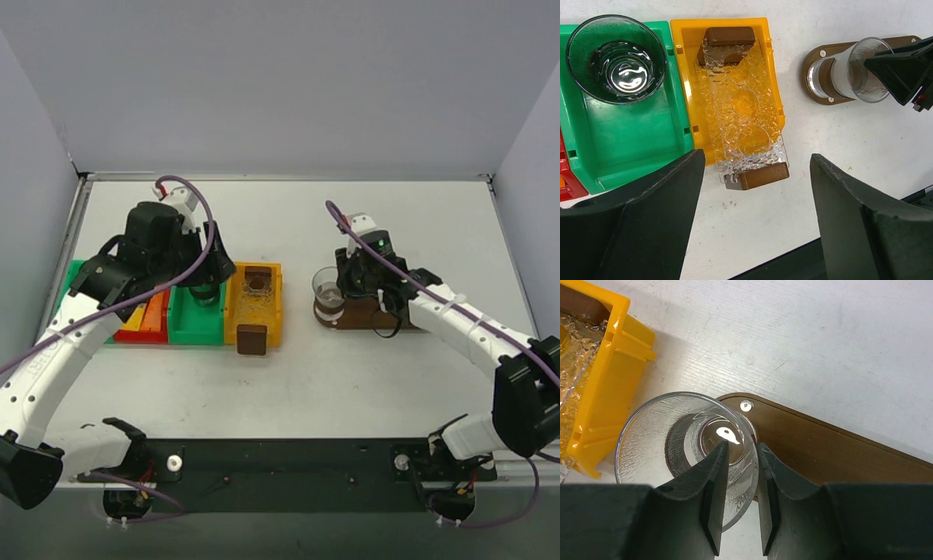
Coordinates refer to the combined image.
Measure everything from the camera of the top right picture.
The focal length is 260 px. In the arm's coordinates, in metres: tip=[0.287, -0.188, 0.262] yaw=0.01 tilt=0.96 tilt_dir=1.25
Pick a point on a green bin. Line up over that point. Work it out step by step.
Green bin: pixel (594, 157)
Spot straight below the gripper: (701, 141)
Offset right in the picture ≈ -0.117 m
Offset up in the picture ≈ -0.022 m
Picture right, in the arm's axes = (cos(yaw), sin(yaw)) = (cos(0.01), sin(0.01)) = (1.000, 0.010)
Picture up, in the arm's axes = (-sin(yaw), cos(yaw)) = (-0.010, 1.000)
Move = offset right × picture right + offset up × picture up = -0.117 × (1.000, 0.010) + (-0.022) × (-0.010, 1.000) = (-0.117, -0.023) m
New position = tip + move = (0.287, -0.188) + (-0.117, -0.023) = (0.170, -0.211) m
Length of the move = √((-0.117)² + (-0.023)²) = 0.119 m
Lined up to begin with (within 0.02 m)? 0.119 ≥ 0.02, so no
